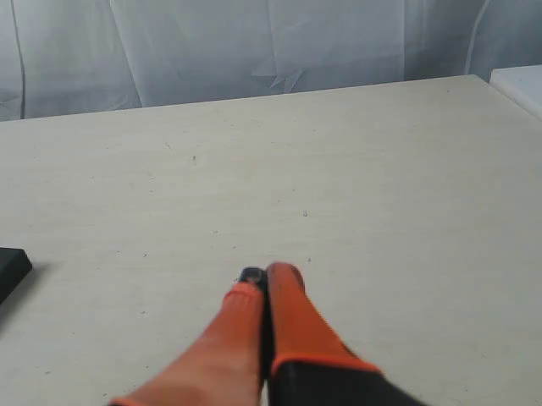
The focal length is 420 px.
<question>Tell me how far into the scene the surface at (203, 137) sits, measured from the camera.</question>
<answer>568 millimetres.</answer>
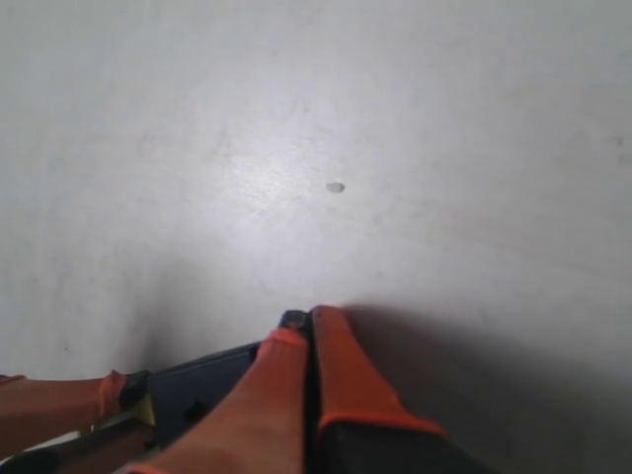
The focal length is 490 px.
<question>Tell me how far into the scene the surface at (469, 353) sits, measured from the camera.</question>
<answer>101 millimetres.</answer>
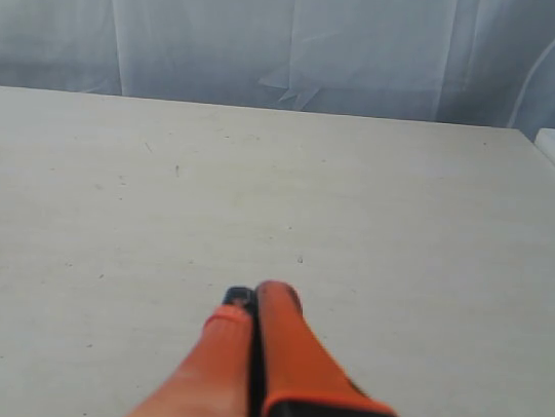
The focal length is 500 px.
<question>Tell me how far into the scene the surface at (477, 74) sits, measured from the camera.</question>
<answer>718 millimetres.</answer>
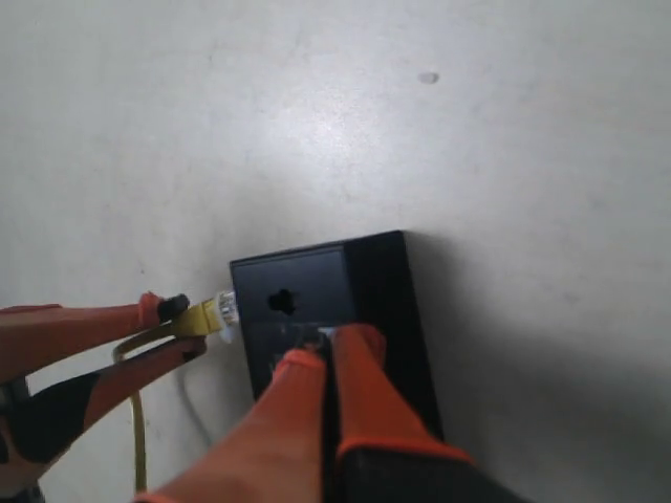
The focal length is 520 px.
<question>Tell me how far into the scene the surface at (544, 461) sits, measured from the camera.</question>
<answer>117 millimetres.</answer>
